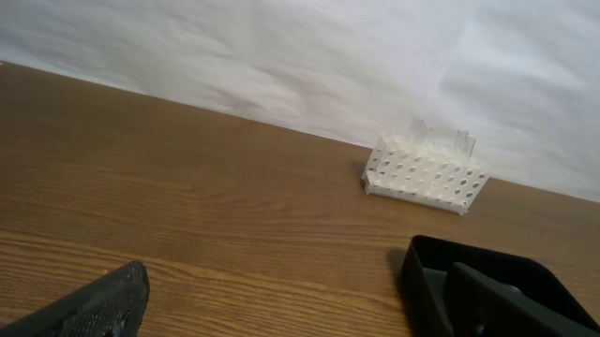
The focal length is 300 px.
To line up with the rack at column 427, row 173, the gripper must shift right.
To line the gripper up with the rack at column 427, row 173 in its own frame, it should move 19.2 centimetres right and 15.2 centimetres down.
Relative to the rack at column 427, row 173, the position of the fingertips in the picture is lower.
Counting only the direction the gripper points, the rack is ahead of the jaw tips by 37.7 centimetres.
